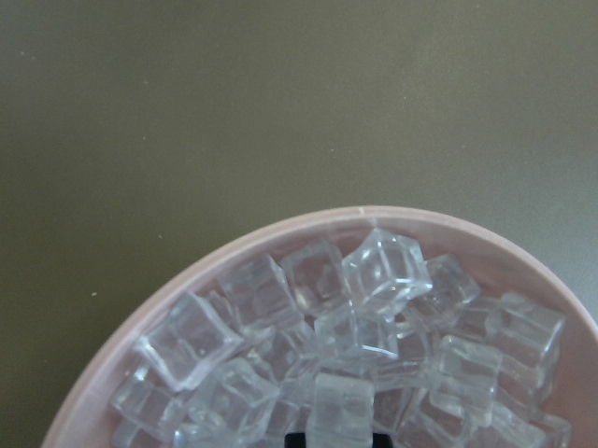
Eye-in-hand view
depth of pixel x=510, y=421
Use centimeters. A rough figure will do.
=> 17 cm
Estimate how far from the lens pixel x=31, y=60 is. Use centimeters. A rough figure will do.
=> 20 cm
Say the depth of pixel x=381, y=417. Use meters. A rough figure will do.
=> 0.18 m
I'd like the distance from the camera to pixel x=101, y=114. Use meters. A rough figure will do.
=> 0.21 m
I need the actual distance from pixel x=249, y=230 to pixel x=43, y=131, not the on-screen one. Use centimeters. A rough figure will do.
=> 11 cm
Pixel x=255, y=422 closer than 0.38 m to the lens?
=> yes
